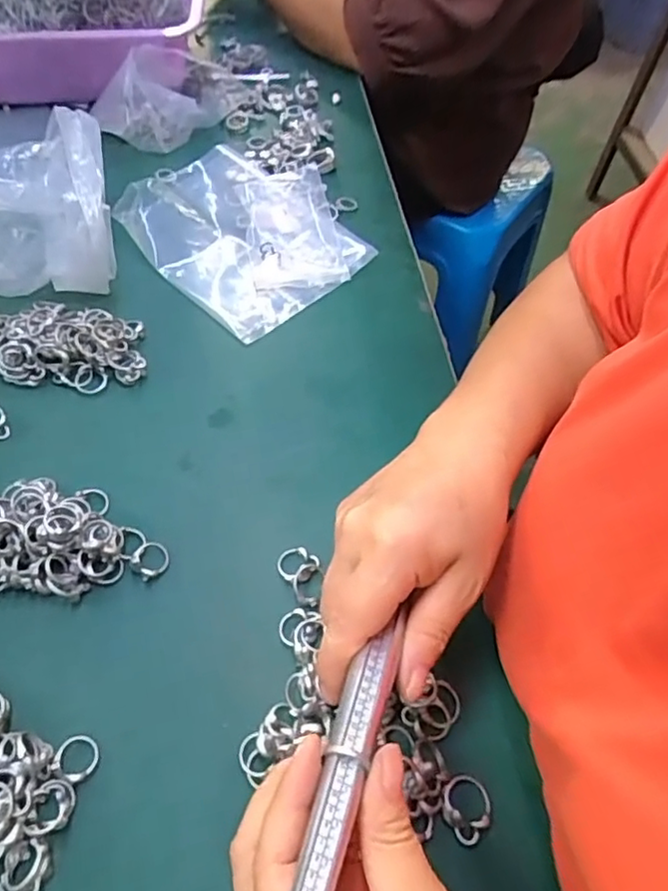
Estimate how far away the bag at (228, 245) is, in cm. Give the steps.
Opposite edges: (191, 162), (300, 312)
Real size ≈ 16.4 cm
Size in the image = √((300 − 191)² + (312 − 162)²) = 185 px
Focal length ≈ 610 px
Depth = focal length × real size / size in the image = 610 × 16.4 / 185 = 54.1 cm
